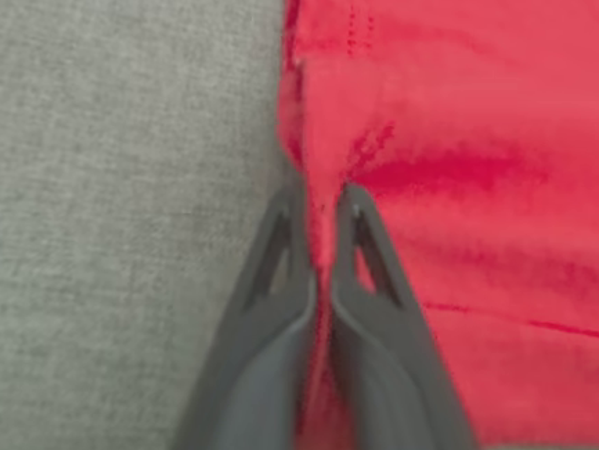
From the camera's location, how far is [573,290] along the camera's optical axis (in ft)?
0.46

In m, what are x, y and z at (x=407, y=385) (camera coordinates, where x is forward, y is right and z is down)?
(0.069, 0.011, 0.016)

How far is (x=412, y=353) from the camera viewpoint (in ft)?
0.23

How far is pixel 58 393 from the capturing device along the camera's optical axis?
11.5 cm

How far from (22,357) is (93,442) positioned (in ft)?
0.06

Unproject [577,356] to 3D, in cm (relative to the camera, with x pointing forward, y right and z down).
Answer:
(13.5, 5.6, 2.6)

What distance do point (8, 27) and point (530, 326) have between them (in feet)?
0.41

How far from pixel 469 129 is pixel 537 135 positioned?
18 mm

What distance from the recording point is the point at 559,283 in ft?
0.46

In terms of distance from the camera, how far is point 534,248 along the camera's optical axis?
140 millimetres

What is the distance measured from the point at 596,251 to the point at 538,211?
0.01 m

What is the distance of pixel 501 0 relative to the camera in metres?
0.19

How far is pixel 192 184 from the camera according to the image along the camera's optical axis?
13.6cm

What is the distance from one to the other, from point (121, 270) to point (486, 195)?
78 millimetres

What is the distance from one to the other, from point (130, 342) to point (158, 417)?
0.044 ft

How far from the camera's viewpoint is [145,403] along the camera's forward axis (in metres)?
0.12

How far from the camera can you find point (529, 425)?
13.0cm

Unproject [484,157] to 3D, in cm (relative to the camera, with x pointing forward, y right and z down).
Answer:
(14.8, 4.1, -1.5)
